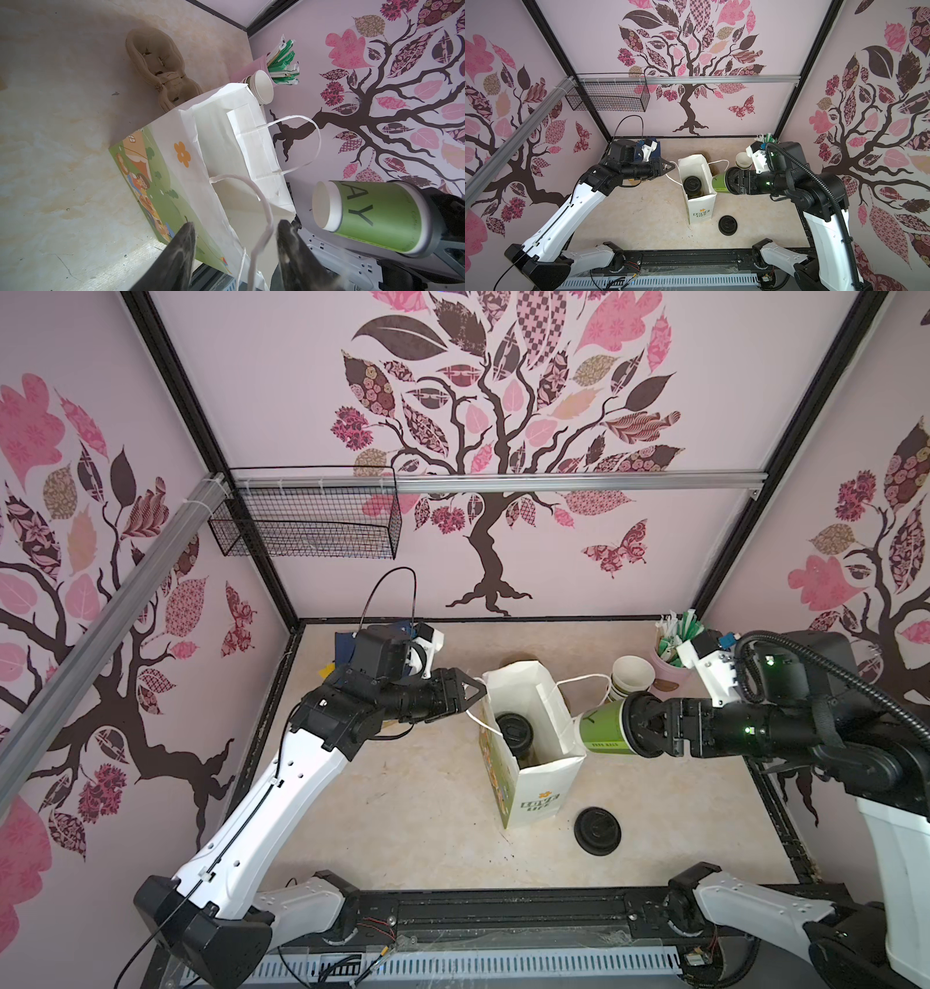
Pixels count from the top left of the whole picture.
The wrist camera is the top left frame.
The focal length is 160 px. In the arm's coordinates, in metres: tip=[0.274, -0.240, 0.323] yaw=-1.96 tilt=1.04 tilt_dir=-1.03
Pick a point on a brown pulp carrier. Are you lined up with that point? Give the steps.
Brown pulp carrier: at (161, 68)
Spot straight below the gripper: (113, 206)
Error right in the image ≈ 0.038 m
Error up in the image ≈ 0.287 m
Image right, in the arm's axes = (cos(yaw), sin(yaw)) = (cos(-1.96), sin(-1.96)) = (-0.379, -0.925)
Image up, in the arm's axes = (-sin(yaw), cos(yaw)) = (0.925, -0.379)
Move = error right * image right + error up * image up = 0.038 * (-0.379, -0.925) + 0.287 * (0.925, -0.379) = (0.251, -0.144) m
Target = tip + move = (0.274, -0.240) + (0.251, -0.144) = (0.525, -0.384) m
Distance to move = sqrt(0.251^2 + (-0.144)^2) = 0.289 m
Lined up (within 0.02 m)? 0.289 >= 0.02, so no
